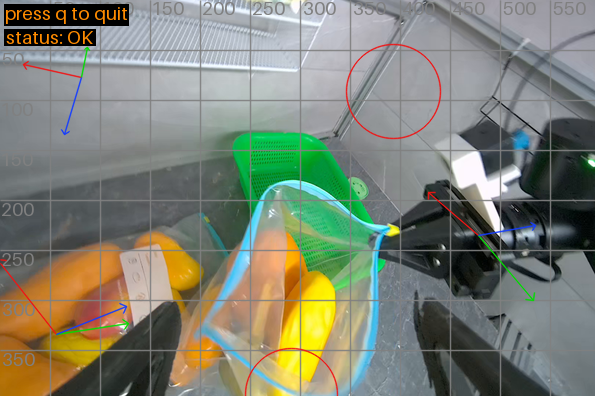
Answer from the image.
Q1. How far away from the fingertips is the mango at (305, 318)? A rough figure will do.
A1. 17 cm

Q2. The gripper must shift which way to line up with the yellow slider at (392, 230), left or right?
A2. Right

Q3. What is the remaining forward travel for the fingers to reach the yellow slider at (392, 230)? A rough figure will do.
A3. 13 cm

